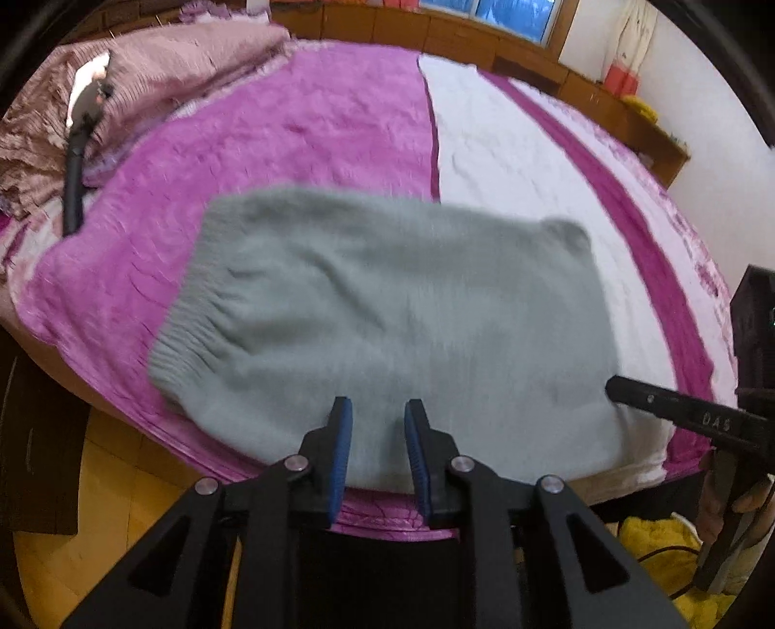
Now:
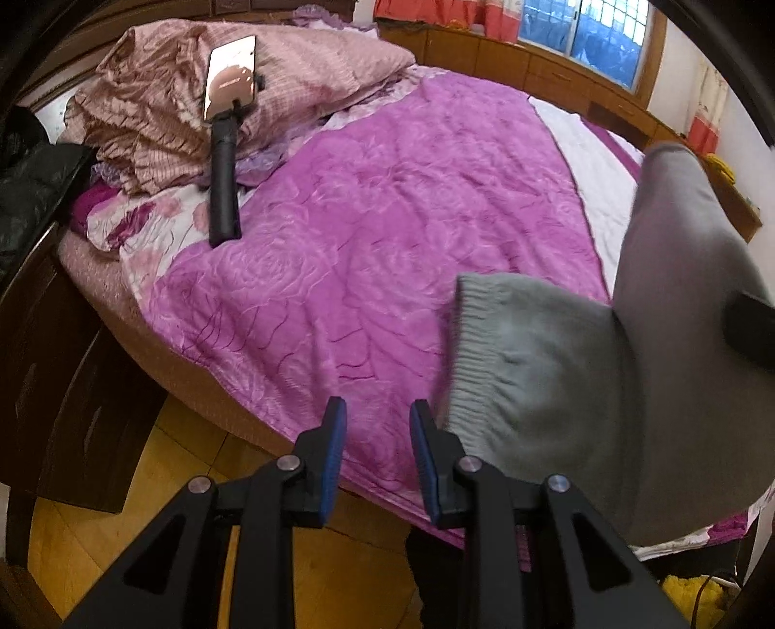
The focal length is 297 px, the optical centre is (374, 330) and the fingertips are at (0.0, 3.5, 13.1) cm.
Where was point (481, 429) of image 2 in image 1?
[192, 348]
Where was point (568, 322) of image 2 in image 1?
[343, 226]
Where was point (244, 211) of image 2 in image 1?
[89, 209]
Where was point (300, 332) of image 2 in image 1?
[92, 292]
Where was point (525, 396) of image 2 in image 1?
[251, 309]
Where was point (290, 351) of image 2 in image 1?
[85, 309]
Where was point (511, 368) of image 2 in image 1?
[240, 281]
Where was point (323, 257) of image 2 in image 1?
[125, 229]
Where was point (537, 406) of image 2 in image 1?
[267, 318]
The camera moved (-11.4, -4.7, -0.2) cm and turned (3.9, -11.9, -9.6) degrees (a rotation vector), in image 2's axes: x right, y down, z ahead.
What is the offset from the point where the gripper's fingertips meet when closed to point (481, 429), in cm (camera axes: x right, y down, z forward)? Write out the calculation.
In image 1: (192, 348)
Lens distortion: too large to triangulate
Estimated depth ≈ 13.8 cm
Right of the camera ≈ 5.5 cm
Down from the camera ≈ 5.0 cm
Offset = (right, down, depth) − fingertips = (5.5, 5.0, 13.8) − (0.0, 3.5, 13.1) = (5.5, 1.5, 0.7) cm
Between the fingers? no
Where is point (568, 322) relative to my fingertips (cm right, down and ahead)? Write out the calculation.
In image 1: (343, 226)
Lens distortion: too large to triangulate
Estimated depth ≈ 17.3 cm
Right of the camera ≈ 13.4 cm
Down from the camera ≈ -0.5 cm
Offset = (right, down, depth) − fingertips = (13.4, -0.5, 17.3) − (0.0, 3.5, 13.1) = (13.4, -4.0, 4.2) cm
Between the fingers? no
